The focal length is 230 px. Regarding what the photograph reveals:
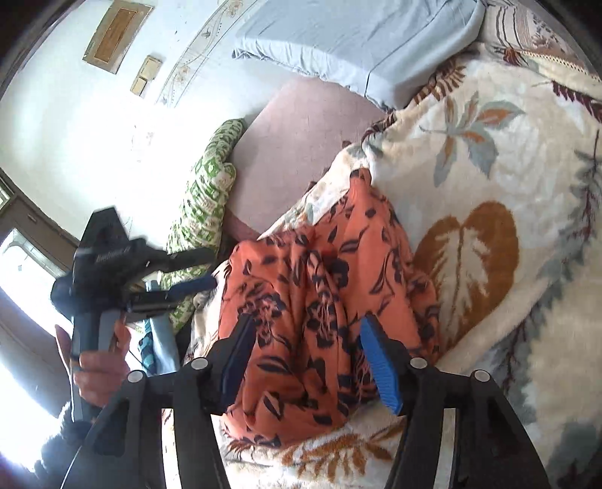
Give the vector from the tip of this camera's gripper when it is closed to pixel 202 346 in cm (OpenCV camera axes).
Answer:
(-26.5, 19.3, 39.3)

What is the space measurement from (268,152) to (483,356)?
1.783 feet

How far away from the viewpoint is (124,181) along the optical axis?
0.800m

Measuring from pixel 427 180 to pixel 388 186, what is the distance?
0.058 meters

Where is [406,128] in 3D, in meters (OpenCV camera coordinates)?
(0.155, -0.198, 0.290)

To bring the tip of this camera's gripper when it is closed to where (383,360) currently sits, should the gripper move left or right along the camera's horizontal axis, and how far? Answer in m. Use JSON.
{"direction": "right", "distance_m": 0.029}

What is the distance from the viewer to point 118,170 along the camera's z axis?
75.6 centimetres

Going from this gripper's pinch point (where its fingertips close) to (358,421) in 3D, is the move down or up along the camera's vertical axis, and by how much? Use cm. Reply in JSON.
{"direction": "down", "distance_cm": 9.8}

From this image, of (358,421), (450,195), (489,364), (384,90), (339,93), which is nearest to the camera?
(489,364)

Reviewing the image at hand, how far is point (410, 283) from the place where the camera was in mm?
172

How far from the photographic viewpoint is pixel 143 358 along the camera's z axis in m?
0.630

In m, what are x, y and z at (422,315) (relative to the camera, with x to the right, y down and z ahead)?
(0.090, 0.045, 0.157)

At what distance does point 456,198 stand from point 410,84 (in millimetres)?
213

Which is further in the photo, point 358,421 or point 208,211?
point 208,211

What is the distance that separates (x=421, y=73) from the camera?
0.232m

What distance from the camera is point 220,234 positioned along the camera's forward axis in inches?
23.84

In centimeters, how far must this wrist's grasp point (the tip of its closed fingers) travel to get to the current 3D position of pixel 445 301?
11.6

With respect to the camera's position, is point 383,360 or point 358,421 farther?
point 358,421

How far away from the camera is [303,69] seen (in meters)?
0.368

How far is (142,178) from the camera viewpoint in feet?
2.641

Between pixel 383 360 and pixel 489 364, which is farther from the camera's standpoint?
pixel 489 364

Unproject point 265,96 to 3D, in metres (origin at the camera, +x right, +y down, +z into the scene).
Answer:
(-0.131, -0.534, 0.628)

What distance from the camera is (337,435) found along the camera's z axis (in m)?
0.155

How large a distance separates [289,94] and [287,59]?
9.3cm

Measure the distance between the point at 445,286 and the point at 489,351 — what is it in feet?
0.236

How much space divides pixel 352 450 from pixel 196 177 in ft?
1.949

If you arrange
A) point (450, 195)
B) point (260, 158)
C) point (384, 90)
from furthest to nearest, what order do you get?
1. point (260, 158)
2. point (384, 90)
3. point (450, 195)
